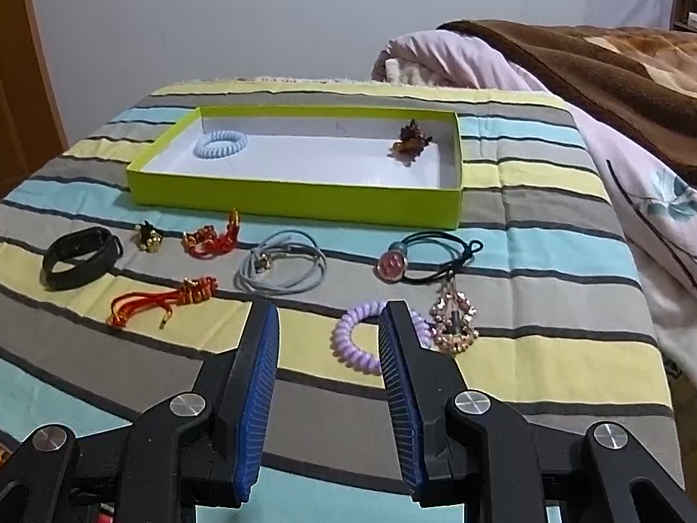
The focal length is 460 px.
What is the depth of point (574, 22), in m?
1.67
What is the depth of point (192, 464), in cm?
6.6
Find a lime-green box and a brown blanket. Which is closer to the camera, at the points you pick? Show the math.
Lime-green box: at (309, 161), depth ≈ 43.3 cm
Brown blanket: at (676, 114), depth ≈ 56.1 cm
Compare the depths: 43.3 < 56.1
Closer to the camera: lime-green box
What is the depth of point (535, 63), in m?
0.70
